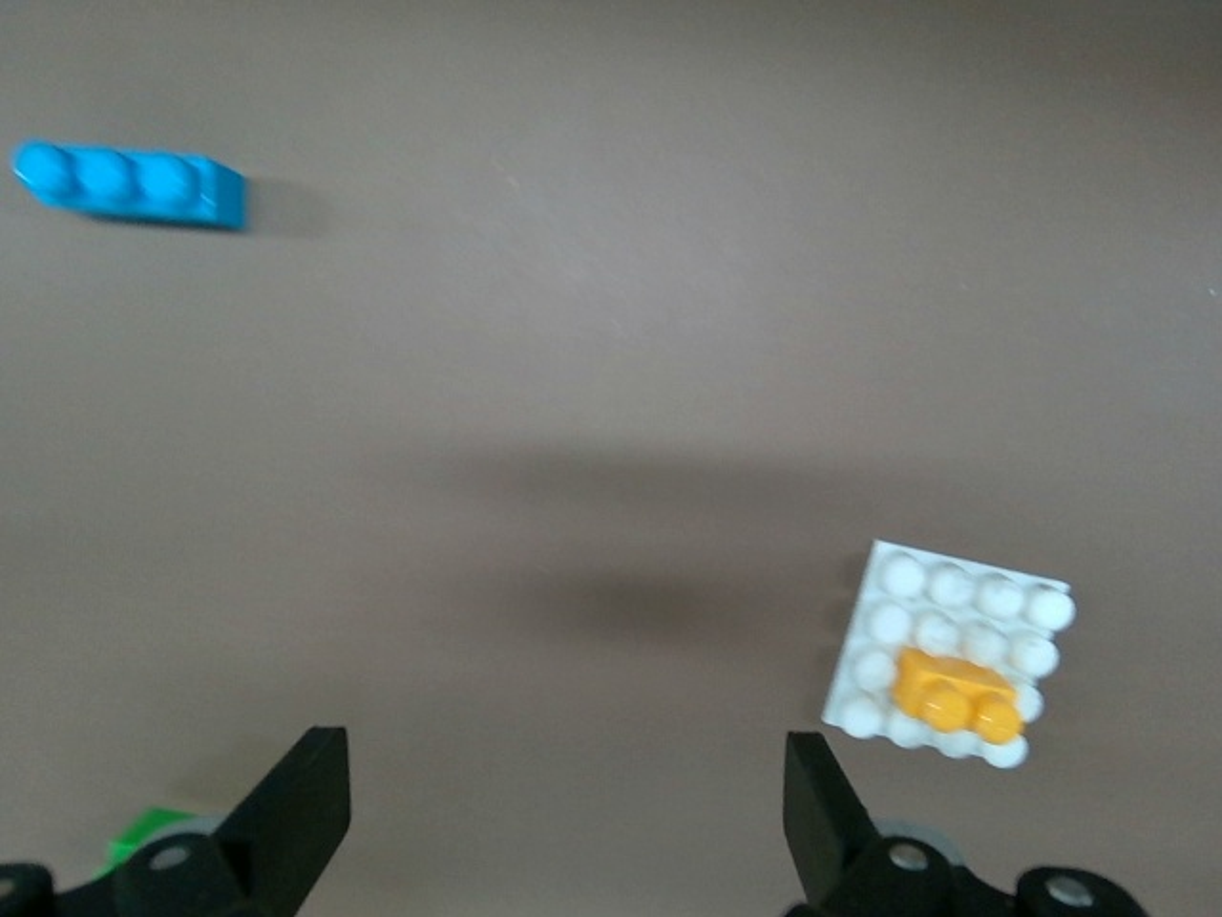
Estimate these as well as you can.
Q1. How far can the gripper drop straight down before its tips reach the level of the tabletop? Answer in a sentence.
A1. To bring its tips level with the tabletop, the hand must descend 30.2 centimeters.

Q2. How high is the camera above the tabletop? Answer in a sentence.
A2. The camera is 45.4 centimeters above the tabletop.

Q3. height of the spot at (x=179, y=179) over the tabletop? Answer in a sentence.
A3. The spot at (x=179, y=179) is 5.2 centimeters above the tabletop.

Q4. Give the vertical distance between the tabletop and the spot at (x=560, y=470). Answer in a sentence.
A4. Measured up from the tabletop, the spot at (x=560, y=470) is at 0.0 centimeters.

